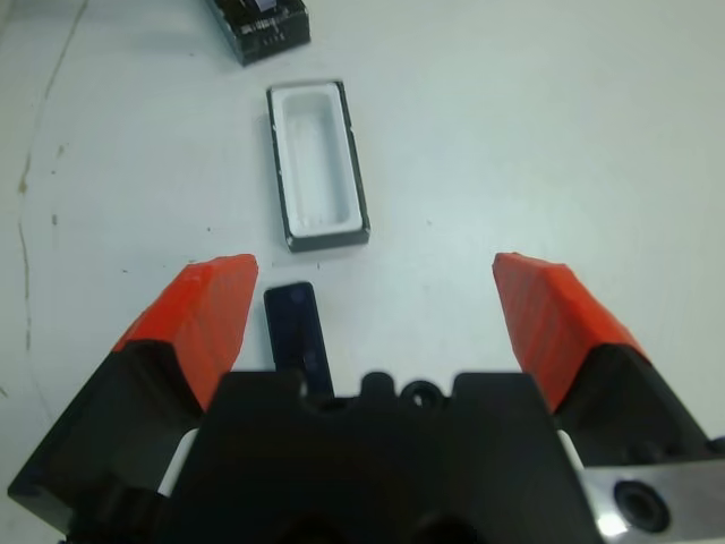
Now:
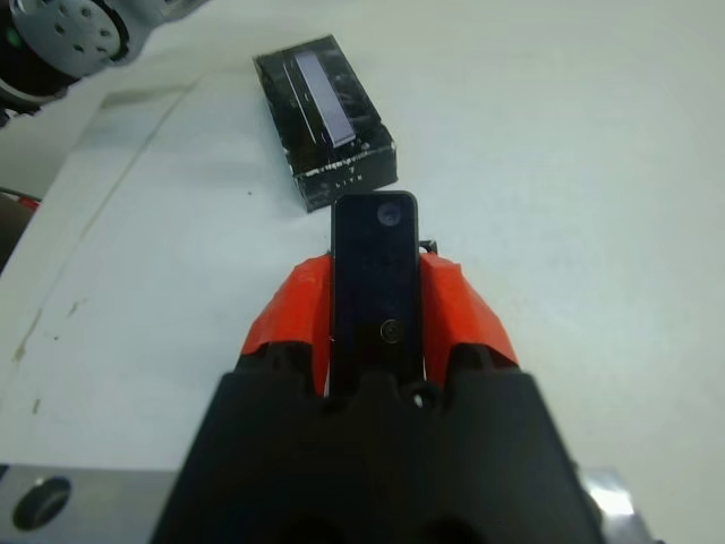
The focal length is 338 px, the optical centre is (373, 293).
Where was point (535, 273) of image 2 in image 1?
[411, 111]
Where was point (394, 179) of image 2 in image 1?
[308, 40]
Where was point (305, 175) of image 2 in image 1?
[241, 33]
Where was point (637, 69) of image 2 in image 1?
out of view
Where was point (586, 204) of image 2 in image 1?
[445, 64]
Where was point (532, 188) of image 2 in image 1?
[411, 52]
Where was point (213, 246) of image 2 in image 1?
[169, 97]
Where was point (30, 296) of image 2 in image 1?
[14, 146]
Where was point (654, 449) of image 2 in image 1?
[471, 205]
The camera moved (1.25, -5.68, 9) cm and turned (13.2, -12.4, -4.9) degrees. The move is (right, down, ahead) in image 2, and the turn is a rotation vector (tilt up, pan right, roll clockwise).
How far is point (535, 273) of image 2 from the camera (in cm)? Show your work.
Same point in image 1: (411, 111)
Lens distortion: small
With the camera's turn undone = (411, 111) rotated by (-13.2, 12.4, 4.9) degrees = (493, 202)
Shift in y = 202 - 273 = -71 px
Pixels from centre = 202 - 293 = -91 px
Depth = (focal length * move down - pixels from centre * move ahead) / shift = (338 * (-5.68) - (-91) * 9) / (-71) = (-1919.84 - (-819)) / (-71) = -1100.84 / (-71) = 15.5 cm
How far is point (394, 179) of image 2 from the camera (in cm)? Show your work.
Same point in image 1: (308, 40)
Lens distortion: small
With the camera's turn undone = (308, 40) rotated by (-13.2, 12.4, 4.9) degrees = (401, 146)
Shift in y = 146 - 179 = -33 px
Pixels from centre = 146 - 293 = -147 px
Depth = (focal length * move down - pixels from centre * move ahead) / shift = (338 * (-5.68) - (-147) * 9) / (-33) = (-1919.84 - (-1323)) / (-33) = -596.84 / (-33) = 18.1 cm
